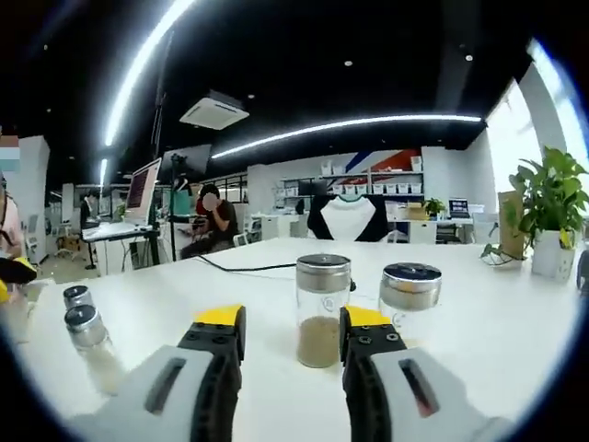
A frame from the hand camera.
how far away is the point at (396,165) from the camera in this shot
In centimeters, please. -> Its depth is about 441.6 centimeters.
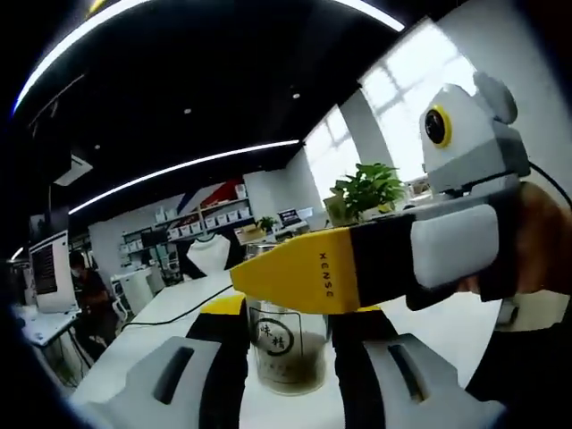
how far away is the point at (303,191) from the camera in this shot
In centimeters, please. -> Its depth is about 529.1 centimeters.
